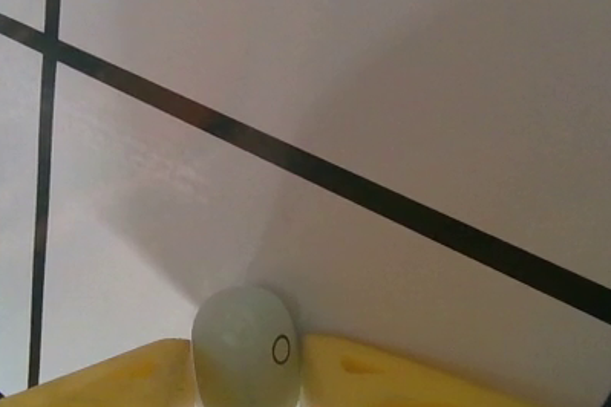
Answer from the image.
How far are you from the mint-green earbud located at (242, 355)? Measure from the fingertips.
Approximately 0.6 cm.

